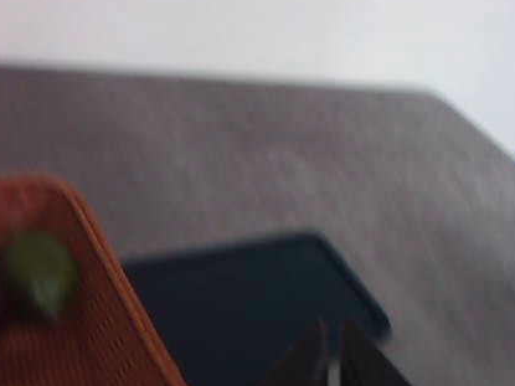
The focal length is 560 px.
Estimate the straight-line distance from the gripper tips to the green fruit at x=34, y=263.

approximately 36.7 centimetres

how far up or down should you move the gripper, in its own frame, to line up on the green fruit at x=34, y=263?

down: 11.7 centimetres

